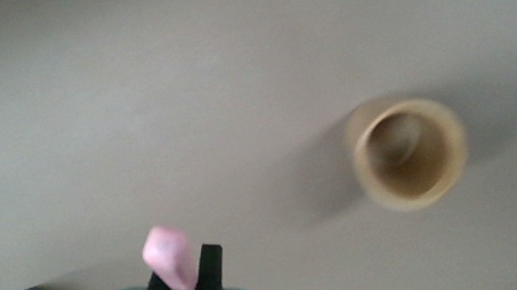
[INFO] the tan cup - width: 0.089 meters.
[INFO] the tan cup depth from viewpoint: 0.456 meters.
